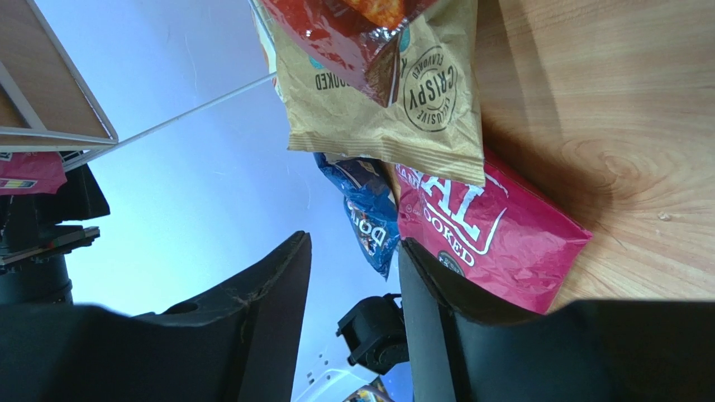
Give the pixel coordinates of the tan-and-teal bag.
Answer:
(394, 101)

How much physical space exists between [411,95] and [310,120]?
0.13 meters

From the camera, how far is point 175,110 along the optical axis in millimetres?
627

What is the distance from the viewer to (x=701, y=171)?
0.408 feet

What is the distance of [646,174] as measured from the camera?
0.14 metres

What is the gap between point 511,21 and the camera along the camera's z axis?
0.553ft

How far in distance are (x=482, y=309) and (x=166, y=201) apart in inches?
27.31

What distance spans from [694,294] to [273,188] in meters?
0.63

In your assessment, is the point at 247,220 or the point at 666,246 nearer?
the point at 666,246

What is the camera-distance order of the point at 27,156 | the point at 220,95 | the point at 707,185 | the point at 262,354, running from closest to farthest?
the point at 262,354 < the point at 707,185 < the point at 27,156 < the point at 220,95

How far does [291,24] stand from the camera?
0.16 metres

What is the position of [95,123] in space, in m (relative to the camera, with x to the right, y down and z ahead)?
(-0.203, -0.061, 0.281)

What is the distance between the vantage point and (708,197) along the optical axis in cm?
12.6

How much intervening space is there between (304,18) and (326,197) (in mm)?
588

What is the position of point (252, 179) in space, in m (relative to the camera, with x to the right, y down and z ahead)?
(-0.192, -0.039, 0.689)

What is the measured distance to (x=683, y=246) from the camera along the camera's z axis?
0.473ft

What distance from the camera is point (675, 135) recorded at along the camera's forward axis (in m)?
0.13

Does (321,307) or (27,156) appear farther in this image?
(321,307)
